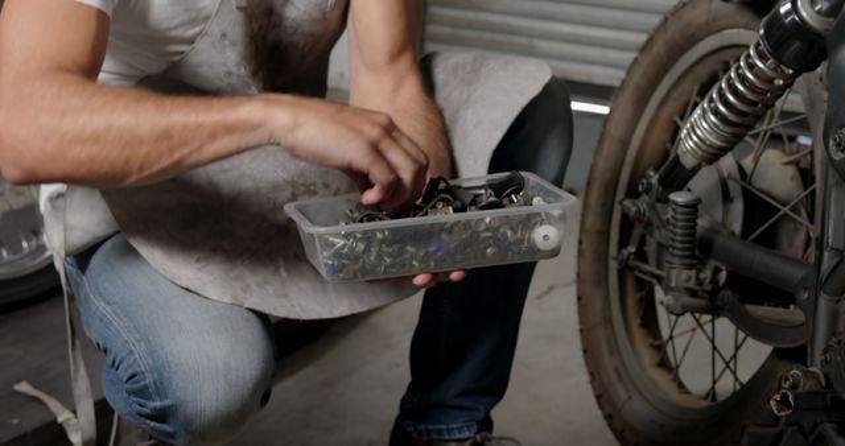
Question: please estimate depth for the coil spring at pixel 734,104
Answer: 1911 millimeters.

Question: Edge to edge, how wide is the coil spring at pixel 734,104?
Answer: 62 millimeters.

